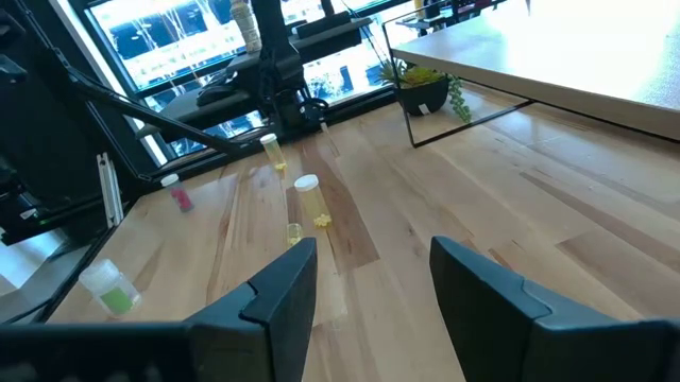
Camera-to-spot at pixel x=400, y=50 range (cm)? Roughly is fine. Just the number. 42
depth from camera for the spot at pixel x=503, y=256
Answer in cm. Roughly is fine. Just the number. 29
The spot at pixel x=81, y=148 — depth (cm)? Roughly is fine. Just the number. 69
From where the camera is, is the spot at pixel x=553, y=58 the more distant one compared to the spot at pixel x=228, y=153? no
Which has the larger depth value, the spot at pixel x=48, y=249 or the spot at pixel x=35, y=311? spot at pixel x=48, y=249
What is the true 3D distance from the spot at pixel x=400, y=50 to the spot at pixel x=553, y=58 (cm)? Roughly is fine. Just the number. 22
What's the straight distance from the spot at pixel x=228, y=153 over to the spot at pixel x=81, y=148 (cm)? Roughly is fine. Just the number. 29
